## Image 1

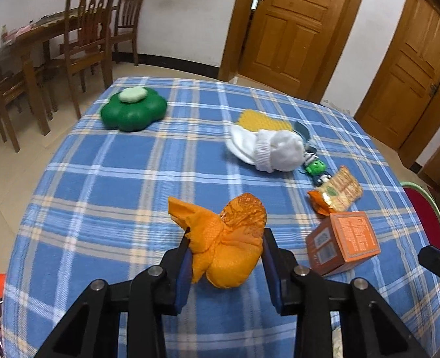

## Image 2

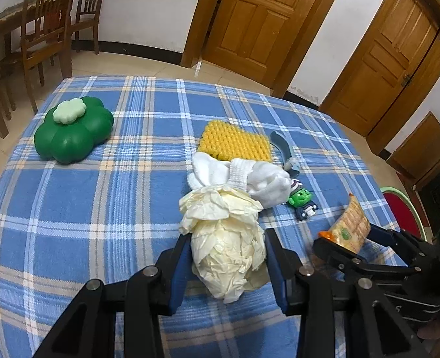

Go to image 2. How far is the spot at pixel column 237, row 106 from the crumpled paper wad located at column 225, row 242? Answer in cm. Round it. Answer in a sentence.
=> Measured point to point, the spot at pixel column 237, row 106 and the crumpled paper wad located at column 225, row 242 are 25 cm apart.
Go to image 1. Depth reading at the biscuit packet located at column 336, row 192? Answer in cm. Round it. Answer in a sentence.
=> Along the camera's viewing axis, the biscuit packet located at column 336, row 192 is 19 cm out.
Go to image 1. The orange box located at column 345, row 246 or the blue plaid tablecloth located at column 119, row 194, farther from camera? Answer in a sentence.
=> Out of the orange box located at column 345, row 246 and the blue plaid tablecloth located at column 119, row 194, the one further from the camera is the blue plaid tablecloth.
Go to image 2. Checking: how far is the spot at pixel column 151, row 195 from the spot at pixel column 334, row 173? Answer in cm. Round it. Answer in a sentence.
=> The segment joining the spot at pixel column 151, row 195 and the spot at pixel column 334, row 173 has a length of 25 cm.
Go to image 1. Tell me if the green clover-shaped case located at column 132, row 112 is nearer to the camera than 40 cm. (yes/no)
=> yes
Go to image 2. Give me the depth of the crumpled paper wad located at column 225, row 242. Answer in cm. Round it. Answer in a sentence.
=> The distance from the camera to the crumpled paper wad located at column 225, row 242 comes out to 10 cm.
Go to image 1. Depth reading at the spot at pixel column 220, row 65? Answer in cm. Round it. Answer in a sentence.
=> The depth at the spot at pixel column 220, row 65 is 171 cm.
